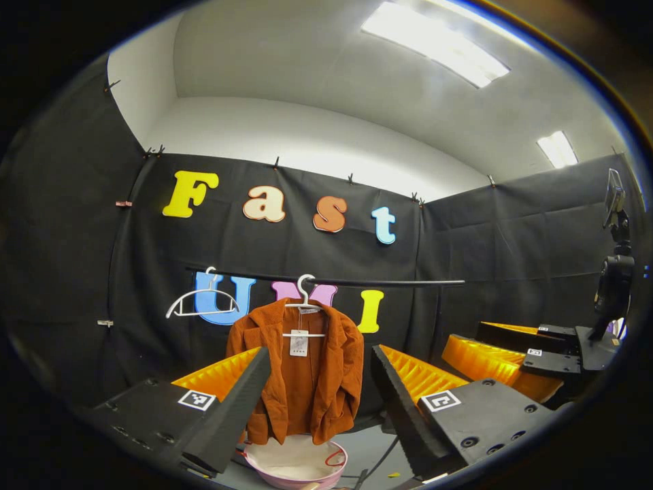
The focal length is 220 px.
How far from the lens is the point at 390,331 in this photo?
117.7 centimetres

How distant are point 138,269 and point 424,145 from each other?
2.966 meters

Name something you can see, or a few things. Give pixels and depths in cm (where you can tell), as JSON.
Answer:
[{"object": "pink hamper", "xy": [295, 463]}, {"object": "orange jacket", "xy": [298, 371], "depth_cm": 54.4}]

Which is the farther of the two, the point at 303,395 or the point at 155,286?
the point at 155,286

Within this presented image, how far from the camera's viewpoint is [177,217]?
3.278ft

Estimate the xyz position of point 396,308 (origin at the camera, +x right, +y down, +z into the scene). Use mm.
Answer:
(426, 433, 1210)

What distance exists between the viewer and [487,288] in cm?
91.6

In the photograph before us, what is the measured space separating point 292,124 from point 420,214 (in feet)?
5.150

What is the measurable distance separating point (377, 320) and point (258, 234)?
2.882 ft

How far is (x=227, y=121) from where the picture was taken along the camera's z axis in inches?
65.50

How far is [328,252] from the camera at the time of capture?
1.221m

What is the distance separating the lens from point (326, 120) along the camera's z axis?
6.561ft

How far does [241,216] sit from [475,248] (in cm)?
134.2

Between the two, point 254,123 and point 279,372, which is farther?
point 254,123

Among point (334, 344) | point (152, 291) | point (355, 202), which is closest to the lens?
point (334, 344)

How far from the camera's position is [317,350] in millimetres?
574

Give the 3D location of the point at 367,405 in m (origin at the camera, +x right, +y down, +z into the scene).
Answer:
(0.266, 1.139, 0.992)

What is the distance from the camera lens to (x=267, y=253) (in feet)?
3.703
